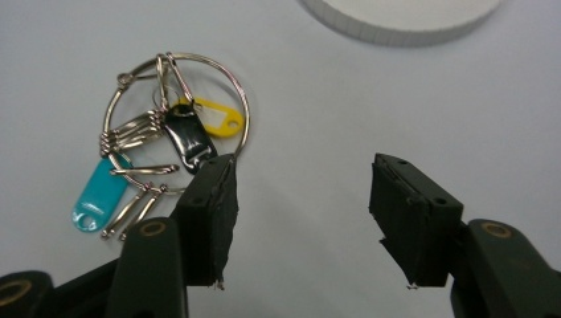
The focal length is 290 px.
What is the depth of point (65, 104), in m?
0.19
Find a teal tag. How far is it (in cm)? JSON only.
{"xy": [102, 194], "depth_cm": 16.8}
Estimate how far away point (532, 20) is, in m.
0.21
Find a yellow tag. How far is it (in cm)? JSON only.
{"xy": [221, 118], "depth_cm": 18.5}
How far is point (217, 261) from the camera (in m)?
0.07
